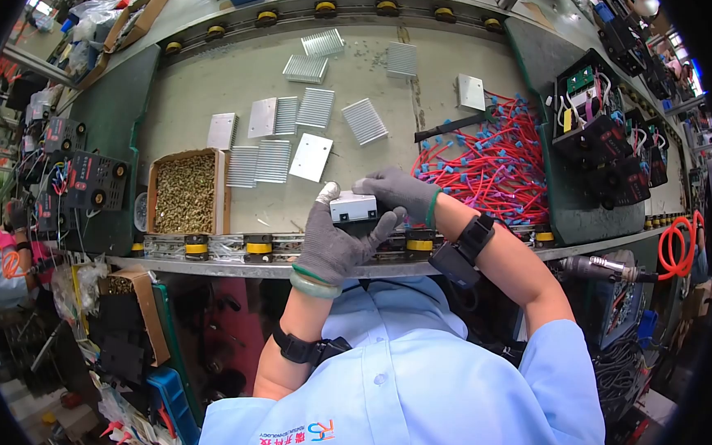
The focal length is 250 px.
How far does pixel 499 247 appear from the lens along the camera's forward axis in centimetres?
27.9

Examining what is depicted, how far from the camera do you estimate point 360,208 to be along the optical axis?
0.334 metres

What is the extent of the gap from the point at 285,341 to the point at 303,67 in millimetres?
513

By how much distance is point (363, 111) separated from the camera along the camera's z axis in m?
0.460

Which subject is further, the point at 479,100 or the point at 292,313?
the point at 479,100

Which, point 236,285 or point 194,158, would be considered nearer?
point 194,158

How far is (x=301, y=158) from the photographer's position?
0.458 meters

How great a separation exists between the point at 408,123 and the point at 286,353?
46.6cm

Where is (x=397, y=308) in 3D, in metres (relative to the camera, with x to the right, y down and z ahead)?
(0.075, 0.151, 0.423)

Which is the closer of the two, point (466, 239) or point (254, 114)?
point (466, 239)

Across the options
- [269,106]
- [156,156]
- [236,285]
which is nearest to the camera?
[269,106]

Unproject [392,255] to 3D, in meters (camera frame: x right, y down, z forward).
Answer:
(0.066, 0.059, 0.445)

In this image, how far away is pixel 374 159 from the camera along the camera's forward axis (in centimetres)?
48.2

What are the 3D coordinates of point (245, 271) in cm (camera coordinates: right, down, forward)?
(-19.1, 8.6, 40.2)

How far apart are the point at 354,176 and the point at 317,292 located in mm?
259

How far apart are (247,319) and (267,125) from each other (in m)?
0.706

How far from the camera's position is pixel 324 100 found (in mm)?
455

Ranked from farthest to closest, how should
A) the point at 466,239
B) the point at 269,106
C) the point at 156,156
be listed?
the point at 156,156
the point at 269,106
the point at 466,239

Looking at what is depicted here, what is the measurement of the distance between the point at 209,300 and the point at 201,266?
39.1cm

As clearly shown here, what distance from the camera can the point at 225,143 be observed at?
46.0 centimetres

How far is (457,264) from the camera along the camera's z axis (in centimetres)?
30.1

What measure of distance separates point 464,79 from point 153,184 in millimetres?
762

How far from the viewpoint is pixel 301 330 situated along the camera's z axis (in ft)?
0.984
